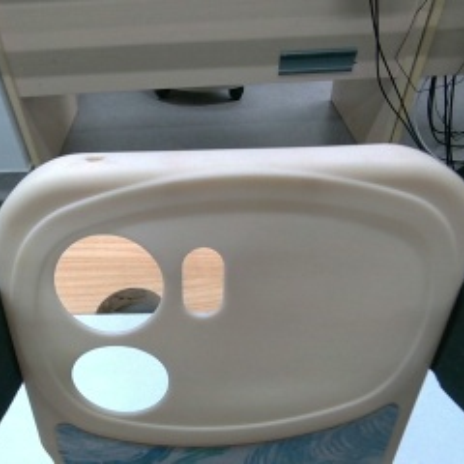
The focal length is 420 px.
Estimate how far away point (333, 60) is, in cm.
118.5
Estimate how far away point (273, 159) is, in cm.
6.6
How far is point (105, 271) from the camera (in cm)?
31.7
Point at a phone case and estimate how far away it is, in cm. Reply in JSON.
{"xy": [240, 290], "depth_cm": 7.4}
